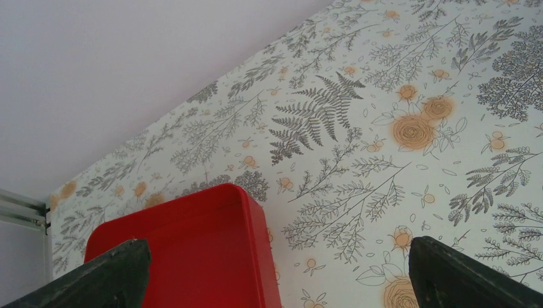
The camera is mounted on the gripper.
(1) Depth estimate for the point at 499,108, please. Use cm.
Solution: Estimated at 28.9 cm.
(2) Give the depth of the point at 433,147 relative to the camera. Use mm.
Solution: 291 mm, roughly.
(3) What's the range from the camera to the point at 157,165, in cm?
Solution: It's about 39.8 cm away.
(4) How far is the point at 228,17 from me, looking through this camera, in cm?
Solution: Roughly 40.6 cm.
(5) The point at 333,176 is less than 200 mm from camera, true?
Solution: no
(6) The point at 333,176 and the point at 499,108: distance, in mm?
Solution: I'd say 187 mm.
